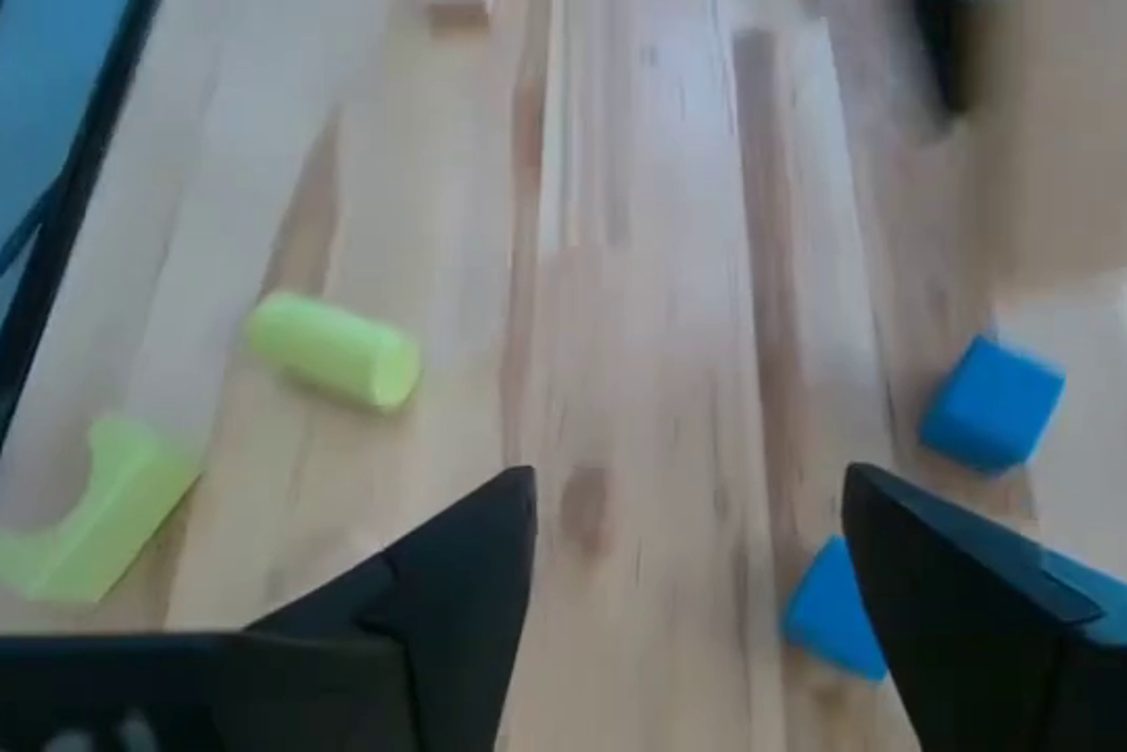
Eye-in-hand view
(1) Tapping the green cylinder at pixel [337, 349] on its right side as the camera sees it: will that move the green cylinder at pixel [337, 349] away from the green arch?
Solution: no
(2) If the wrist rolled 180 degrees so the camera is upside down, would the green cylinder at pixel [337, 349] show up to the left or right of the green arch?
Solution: left
